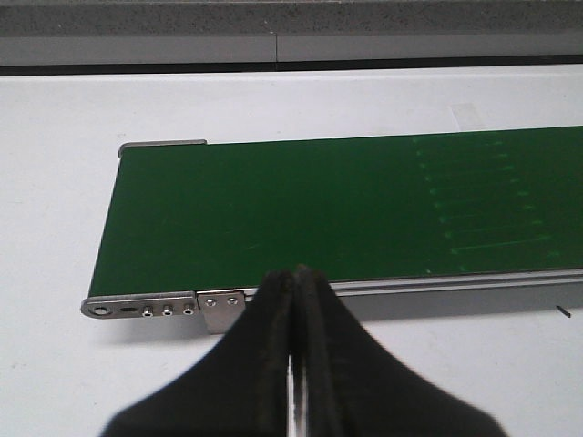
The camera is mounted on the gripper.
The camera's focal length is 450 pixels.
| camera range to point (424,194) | 37.5 cm |
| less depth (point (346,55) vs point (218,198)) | point (218,198) |
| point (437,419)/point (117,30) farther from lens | point (117,30) |
